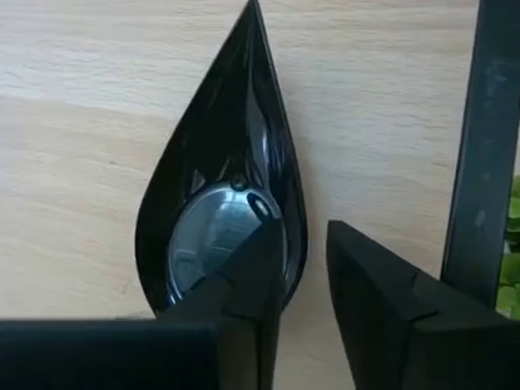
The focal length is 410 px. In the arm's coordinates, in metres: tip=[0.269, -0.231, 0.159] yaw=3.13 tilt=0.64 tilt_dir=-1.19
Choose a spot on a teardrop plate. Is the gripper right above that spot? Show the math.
Teardrop plate: at (228, 177)
Going straight down, the gripper lands at: (305, 233)
Error right in the picture ≈ -0.020 m
Error up in the picture ≈ 0.016 m
Picture right, in the arm's axes = (cos(yaw), sin(yaw)) = (cos(3.13), sin(3.13)) = (-1.000, 0.012)
Picture up, in the arm's axes = (-sin(yaw), cos(yaw)) = (-0.012, -1.000)
Move = error right · picture right + error up · picture up = -0.020 · (-1.000, 0.012) + 0.016 · (-0.012, -1.000) = (0.020, -0.016) m
Target = tip + move = (0.269, -0.231) + (0.020, -0.016) = (0.289, -0.247) m
Length of the move = √(0.020² + (-0.016)²) = 0.026 m
Lined up (within 0.02 m)? 0.026 ≥ 0.02, so no
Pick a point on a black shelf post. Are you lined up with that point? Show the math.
Black shelf post: at (491, 114)
Going straight down, the gripper lands at: (305, 233)
Error right in the picture ≈ 0.045 m
Error up in the picture ≈ 0.025 m
Picture right, in the arm's axes = (cos(yaw), sin(yaw)) = (cos(3.13), sin(3.13)) = (-1.000, 0.012)
Picture up, in the arm's axes = (-sin(yaw), cos(yaw)) = (-0.012, -1.000)
Move = error right · picture right + error up · picture up = 0.045 · (-1.000, 0.012) + 0.025 · (-0.012, -1.000) = (-0.045, -0.024) m
Target = tip + move = (0.269, -0.231) + (-0.045, -0.024) = (0.224, -0.255) m
Length of the move = √((-0.045)² + (-0.024)²) = 0.051 m
Lined up (within 0.02 m)? 0.051 ≥ 0.02, so no
